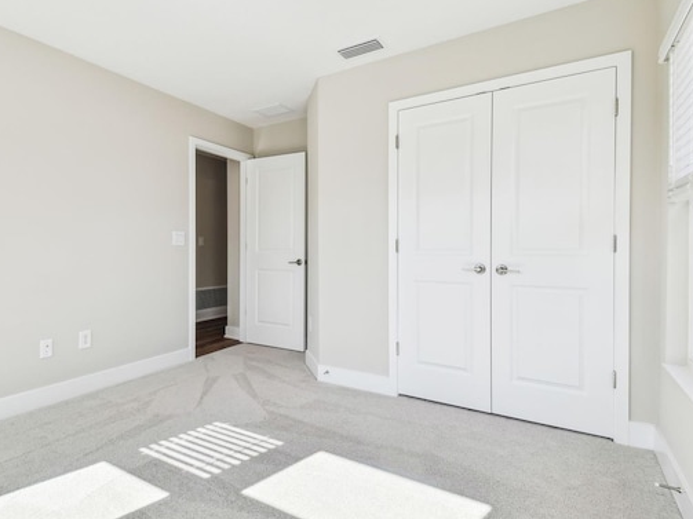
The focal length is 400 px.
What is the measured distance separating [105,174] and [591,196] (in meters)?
3.28

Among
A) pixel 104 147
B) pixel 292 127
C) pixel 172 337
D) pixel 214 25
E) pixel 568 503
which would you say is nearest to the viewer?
pixel 568 503

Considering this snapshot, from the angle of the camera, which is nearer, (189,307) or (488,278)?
(488,278)

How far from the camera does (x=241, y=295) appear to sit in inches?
176

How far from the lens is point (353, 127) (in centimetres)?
310

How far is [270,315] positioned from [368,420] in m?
2.06

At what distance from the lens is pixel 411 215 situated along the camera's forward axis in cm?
287

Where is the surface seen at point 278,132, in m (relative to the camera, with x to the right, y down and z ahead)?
(-0.75, -1.38, 4.37)

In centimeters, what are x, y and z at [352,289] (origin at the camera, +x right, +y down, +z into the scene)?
(3, 23, 314)

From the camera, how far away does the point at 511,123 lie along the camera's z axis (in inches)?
101

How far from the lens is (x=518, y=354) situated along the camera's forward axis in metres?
2.58

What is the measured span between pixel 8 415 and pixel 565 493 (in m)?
3.10

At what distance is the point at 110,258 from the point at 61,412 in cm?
115

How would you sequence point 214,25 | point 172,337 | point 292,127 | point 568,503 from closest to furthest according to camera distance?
point 568,503, point 214,25, point 172,337, point 292,127

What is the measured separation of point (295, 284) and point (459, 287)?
188 centimetres

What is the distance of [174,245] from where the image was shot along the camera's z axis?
3.57m

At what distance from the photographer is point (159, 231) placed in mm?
3423

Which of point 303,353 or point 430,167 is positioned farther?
point 303,353

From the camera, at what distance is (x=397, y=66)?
294 centimetres

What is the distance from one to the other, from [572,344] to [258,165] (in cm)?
327

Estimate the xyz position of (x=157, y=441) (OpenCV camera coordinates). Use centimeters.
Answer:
(-104, 100, 213)

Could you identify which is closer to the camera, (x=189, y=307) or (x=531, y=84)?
(x=531, y=84)

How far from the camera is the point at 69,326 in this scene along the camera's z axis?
9.00 ft
